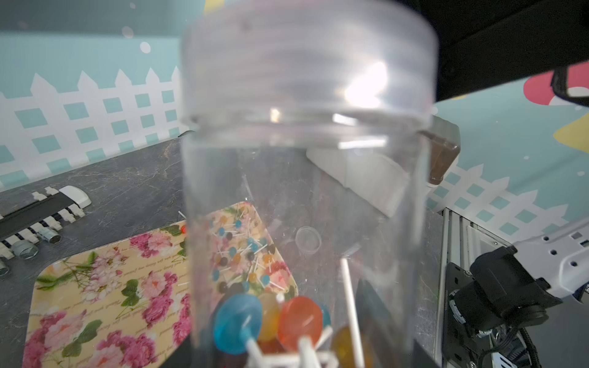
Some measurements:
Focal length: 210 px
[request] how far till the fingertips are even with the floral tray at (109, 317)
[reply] ~99mm
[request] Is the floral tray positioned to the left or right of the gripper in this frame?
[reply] Left
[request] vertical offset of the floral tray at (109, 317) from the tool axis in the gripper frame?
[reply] 182mm down
